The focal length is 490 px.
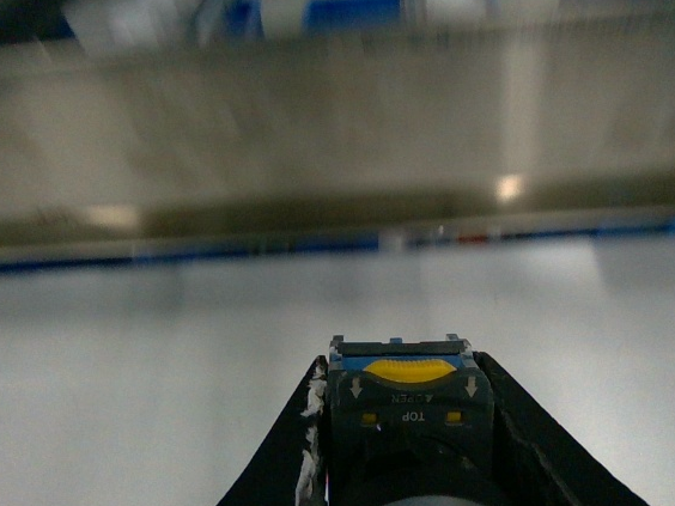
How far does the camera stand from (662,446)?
0.23 meters

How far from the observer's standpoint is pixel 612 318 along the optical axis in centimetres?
26.2

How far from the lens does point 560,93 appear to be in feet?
0.62

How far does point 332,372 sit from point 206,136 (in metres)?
0.16

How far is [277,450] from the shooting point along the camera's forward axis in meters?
0.07

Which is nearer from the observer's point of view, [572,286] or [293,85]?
[293,85]

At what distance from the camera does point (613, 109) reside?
0.19m

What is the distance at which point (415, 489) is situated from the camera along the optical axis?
0.204 ft

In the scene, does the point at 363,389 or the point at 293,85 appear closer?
the point at 363,389

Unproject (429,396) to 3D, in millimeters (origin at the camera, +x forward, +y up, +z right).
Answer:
(74, -22, 14)

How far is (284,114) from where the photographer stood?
19.9 centimetres

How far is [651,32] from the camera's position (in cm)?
16.7

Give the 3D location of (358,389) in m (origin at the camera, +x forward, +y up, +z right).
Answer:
(0.076, -0.022, 0.003)

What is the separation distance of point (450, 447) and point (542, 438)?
0.54 inches

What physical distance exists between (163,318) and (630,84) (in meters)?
0.27

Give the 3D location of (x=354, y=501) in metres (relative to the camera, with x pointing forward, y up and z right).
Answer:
(0.062, -0.033, 0.002)

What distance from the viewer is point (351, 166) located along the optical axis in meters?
0.22

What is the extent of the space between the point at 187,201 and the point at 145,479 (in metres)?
0.15

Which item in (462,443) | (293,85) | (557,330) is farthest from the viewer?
(557,330)

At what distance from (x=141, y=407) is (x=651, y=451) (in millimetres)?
269

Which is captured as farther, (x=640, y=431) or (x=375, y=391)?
(x=640, y=431)

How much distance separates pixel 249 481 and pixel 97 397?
0.26m

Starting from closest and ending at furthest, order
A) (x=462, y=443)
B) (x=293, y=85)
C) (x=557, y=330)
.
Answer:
(x=462, y=443), (x=293, y=85), (x=557, y=330)
